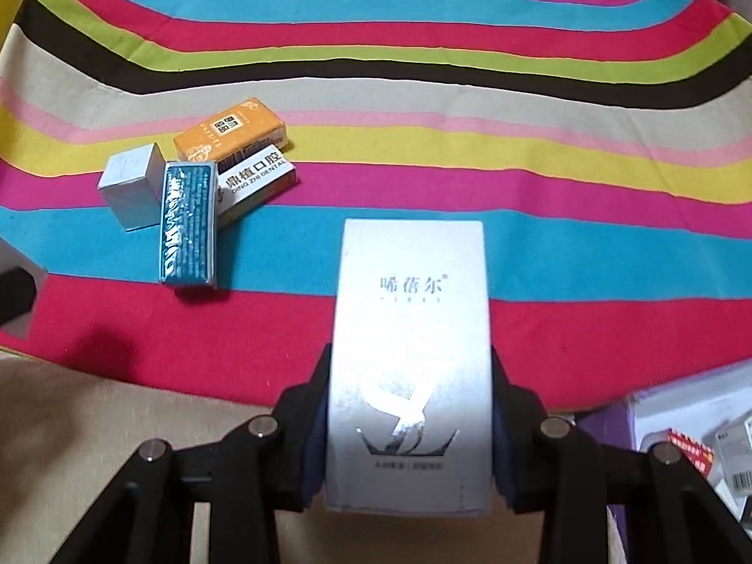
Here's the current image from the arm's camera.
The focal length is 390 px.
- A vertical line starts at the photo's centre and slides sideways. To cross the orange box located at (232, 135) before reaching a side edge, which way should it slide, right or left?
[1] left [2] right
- 1
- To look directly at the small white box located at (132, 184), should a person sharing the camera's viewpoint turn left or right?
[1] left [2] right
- 1
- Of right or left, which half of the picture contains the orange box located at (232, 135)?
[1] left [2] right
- 1
